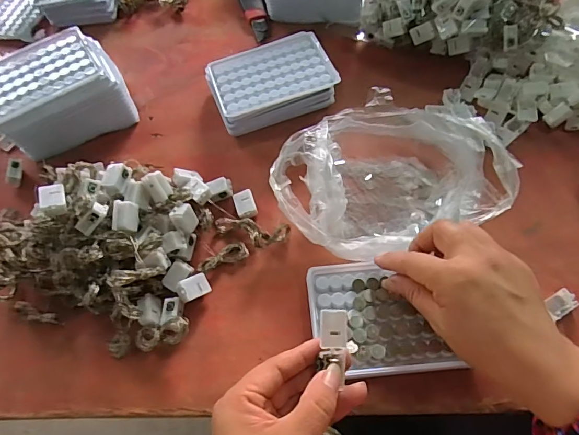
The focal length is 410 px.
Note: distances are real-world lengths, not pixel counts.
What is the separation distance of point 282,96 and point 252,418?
313 millimetres

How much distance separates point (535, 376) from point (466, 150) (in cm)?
21.6

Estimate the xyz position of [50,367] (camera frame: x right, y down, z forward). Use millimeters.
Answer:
(-206, 129, 358)

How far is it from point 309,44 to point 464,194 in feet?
0.81

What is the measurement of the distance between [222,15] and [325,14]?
0.15 metres

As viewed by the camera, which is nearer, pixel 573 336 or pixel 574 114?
pixel 573 336

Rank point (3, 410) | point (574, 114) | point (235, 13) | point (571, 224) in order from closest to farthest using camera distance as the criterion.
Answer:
point (3, 410) → point (571, 224) → point (574, 114) → point (235, 13)

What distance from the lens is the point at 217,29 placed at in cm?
57.2

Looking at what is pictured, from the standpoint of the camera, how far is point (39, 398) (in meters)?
0.34

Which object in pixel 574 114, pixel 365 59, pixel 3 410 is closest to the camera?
pixel 3 410

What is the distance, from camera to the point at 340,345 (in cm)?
29.3

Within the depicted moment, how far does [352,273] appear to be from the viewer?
14.65 inches

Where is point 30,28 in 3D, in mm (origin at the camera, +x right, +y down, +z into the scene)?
(-371, -270, 594)

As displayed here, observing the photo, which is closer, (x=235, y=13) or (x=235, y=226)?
(x=235, y=226)

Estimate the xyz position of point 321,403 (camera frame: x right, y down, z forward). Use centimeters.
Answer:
(2.0, 11.6, 25.8)

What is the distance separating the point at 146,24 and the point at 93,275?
1.309 ft

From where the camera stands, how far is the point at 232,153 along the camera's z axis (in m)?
0.46

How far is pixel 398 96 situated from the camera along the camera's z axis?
0.50 m

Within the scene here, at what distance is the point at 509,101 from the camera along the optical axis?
0.47m

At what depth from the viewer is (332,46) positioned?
54.2cm

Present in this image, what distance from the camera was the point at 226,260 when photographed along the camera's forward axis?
0.39 meters

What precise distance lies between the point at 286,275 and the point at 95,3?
477 mm
